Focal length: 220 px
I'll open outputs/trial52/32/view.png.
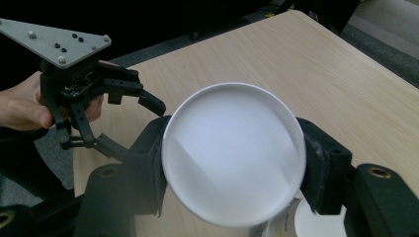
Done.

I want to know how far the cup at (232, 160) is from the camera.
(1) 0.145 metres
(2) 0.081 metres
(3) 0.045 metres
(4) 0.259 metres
2
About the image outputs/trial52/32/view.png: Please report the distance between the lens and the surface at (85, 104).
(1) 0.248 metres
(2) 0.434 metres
1
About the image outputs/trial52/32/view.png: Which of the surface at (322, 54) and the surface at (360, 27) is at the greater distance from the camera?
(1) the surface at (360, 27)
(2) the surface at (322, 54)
1
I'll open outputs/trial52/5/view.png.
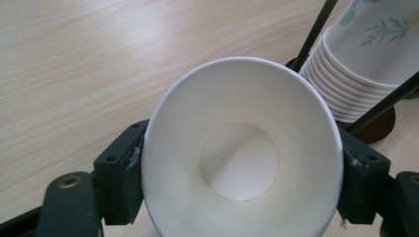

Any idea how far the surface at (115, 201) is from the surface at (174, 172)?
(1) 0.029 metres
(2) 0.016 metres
1
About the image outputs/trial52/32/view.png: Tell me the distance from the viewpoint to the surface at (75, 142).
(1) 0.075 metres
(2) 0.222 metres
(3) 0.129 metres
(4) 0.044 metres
2
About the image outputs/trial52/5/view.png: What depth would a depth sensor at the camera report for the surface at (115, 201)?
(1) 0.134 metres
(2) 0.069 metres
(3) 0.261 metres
2
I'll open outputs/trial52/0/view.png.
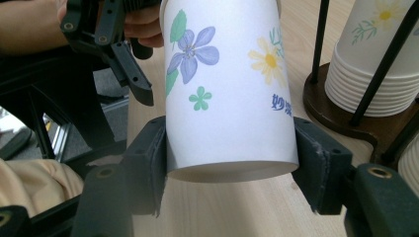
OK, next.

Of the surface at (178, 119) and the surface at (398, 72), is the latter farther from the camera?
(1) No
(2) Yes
2
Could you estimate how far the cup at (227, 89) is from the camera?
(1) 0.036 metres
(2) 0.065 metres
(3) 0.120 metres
2
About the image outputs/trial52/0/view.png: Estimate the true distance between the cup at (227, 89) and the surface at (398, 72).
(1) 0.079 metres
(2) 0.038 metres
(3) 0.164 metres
3
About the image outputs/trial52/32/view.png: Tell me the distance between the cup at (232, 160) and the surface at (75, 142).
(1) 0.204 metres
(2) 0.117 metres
1
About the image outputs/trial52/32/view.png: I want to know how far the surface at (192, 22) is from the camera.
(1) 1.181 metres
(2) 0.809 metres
1
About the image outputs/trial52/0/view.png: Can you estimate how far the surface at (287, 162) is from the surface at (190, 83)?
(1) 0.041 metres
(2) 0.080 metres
1
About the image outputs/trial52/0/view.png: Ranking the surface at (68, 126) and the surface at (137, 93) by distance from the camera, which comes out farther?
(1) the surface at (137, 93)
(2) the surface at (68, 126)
2
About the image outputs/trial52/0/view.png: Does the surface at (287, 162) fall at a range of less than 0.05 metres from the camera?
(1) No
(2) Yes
1
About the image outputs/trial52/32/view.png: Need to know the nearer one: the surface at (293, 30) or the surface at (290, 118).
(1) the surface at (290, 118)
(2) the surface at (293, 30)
1
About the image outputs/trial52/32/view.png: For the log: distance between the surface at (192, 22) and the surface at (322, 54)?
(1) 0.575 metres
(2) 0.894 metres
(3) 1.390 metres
2
